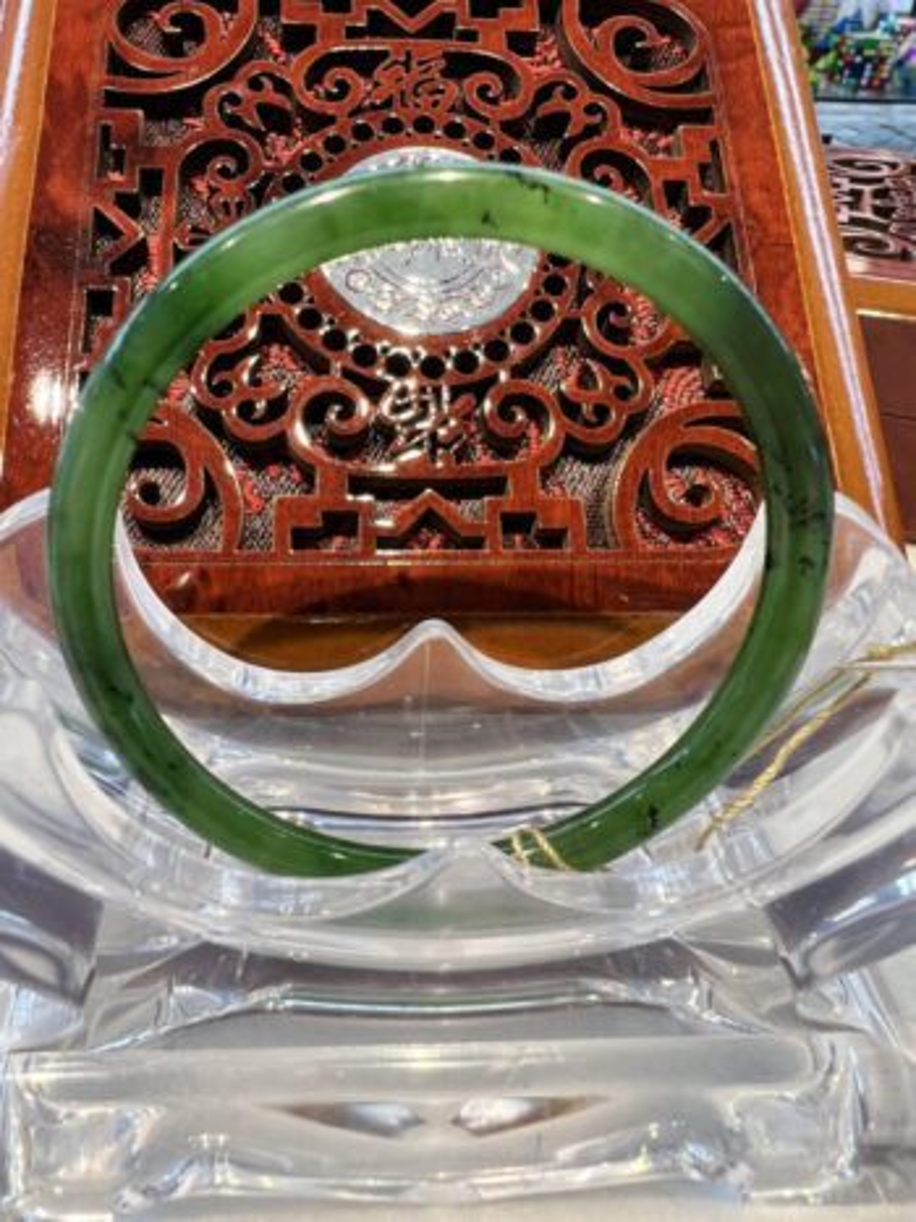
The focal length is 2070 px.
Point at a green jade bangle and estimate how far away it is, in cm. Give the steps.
Position in the image: (406, 221)
Endpoints: (51, 529), (820, 440)
Apparent span = √((820 - 51)² + (529 - 440)²) = 774 px
True span ≈ 7.4 cm
Depth = focal length × true span / apparent span = 2070 × 7.4 / 774 = 19.8 cm
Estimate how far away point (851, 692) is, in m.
0.234
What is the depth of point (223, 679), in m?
0.256
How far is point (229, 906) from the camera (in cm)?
20.3
